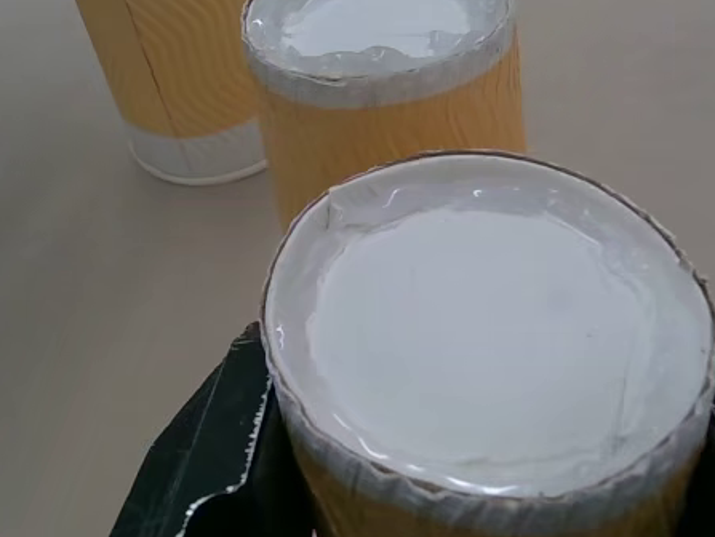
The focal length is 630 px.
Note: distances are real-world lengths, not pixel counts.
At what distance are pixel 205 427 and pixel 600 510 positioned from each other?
4.0 centimetres

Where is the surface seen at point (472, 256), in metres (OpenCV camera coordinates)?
(0.013, -0.001, 0.073)

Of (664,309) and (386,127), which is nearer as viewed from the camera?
(664,309)

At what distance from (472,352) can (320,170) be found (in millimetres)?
65

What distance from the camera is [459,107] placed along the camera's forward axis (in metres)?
0.113

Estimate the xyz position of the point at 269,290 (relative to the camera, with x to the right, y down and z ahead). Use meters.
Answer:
(-0.009, 0.002, 0.070)

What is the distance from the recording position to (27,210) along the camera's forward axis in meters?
0.225

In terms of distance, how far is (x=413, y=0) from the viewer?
12.4 cm

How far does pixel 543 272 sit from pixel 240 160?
6.60 inches

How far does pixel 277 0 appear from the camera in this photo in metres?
0.128

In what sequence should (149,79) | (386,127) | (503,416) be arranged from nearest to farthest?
(503,416), (386,127), (149,79)

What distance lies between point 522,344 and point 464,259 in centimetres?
1.3

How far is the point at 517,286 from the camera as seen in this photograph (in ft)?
0.227

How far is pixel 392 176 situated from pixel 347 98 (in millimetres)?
35

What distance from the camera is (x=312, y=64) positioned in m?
0.111

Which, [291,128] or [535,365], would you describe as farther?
[291,128]

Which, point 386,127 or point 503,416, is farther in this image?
point 386,127

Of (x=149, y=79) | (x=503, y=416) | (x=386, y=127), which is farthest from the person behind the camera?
(x=149, y=79)

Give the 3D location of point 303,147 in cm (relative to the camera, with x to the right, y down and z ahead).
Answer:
(-1.0, -2.2, 12.0)

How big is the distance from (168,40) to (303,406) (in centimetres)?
16.1

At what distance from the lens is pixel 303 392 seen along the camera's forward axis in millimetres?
63

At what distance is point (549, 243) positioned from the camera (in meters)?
0.072

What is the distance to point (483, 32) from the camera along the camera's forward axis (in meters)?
0.112
